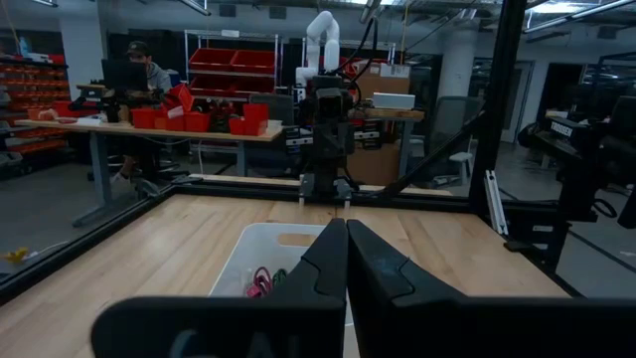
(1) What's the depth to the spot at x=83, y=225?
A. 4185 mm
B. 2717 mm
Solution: B.
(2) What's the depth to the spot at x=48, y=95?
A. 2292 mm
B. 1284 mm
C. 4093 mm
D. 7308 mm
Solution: C.
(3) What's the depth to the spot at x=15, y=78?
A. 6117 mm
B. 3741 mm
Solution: B.
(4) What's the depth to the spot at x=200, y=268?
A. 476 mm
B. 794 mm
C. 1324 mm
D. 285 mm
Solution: A.
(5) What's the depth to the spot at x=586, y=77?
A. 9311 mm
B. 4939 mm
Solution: B.
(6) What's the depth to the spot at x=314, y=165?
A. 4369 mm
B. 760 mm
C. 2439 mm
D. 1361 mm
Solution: B.
